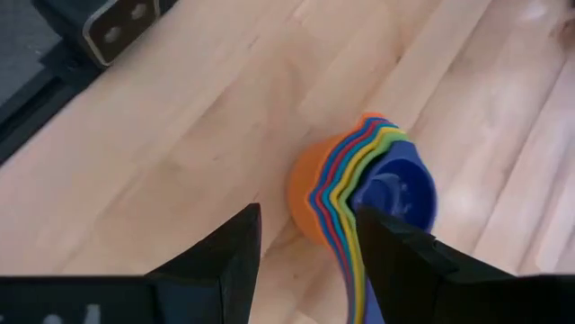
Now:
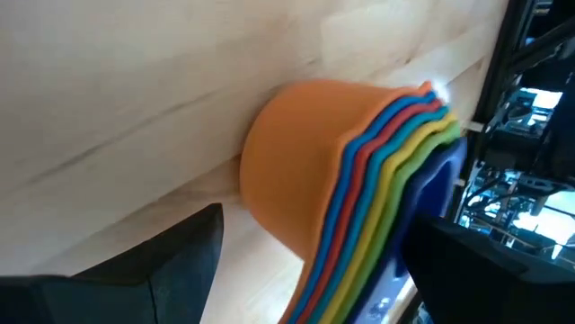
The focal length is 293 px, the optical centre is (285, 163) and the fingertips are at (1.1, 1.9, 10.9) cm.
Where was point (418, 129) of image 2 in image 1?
[352, 158]
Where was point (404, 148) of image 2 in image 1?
[342, 179]
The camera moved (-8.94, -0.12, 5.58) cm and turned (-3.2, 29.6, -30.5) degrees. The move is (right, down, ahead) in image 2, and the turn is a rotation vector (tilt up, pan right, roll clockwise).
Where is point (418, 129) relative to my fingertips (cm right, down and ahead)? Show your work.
Same point in image 1: (352, 158)
Lens distortion: small
With the camera's turn undone = (352, 158) rotated by (3.2, -29.6, 30.5) degrees = (202, 136)
Shift in x = 202 - 418 = -216 px
Pixels from centre = 202 - 285 = -83 px
Depth = (focal length * move right - pixels from centre * move ahead) / shift = (293 * (-8.94) - (-83) * 5.58) / (-216) = (-2619.42 - (-463.14)) / (-216) = -2156.28 / (-216) = 10.0 cm
Right of the camera = (x - centre x) * depth / focal length = (418 - 285) * 10.0 / 293 = 4.5 cm
Down from the camera = (y - centre y) * depth / focal length = (129 - 163) * 10.0 / 293 = -1.2 cm
Offset = (right, down, depth) - fingertips = (4.5, -1.2, 10.0) - (1.1, 1.9, 10.9) = (3.4, -3.1, -0.9) cm
Between the fingers? no
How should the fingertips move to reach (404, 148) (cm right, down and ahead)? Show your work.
Same point in image 1: (342, 179)
Lens distortion: small
With the camera's turn undone = (342, 179) rotated by (3.2, -29.6, 30.5) degrees = (181, 150)
Shift in x = 181 - 404 = -223 px
Pixels from centre = 181 - 285 = -104 px
Depth = (focal length * move right - pixels from centre * move ahead) / shift = (293 * (-8.94) - (-104) * 5.58) / (-223) = (-2619.42 - (-580.32)) / (-223) = -2039.1 / (-223) = 9.1 cm
Right of the camera = (x - centre x) * depth / focal length = (404 - 285) * 9.1 / 293 = 3.7 cm
Down from the camera = (y - centre y) * depth / focal length = (148 - 163) * 9.1 / 293 = -0.5 cm
Offset = (right, down, depth) - fingertips = (3.7, -0.5, 9.1) - (1.1, 1.9, 10.9) = (2.6, -2.4, -1.8) cm
Between the fingers? no
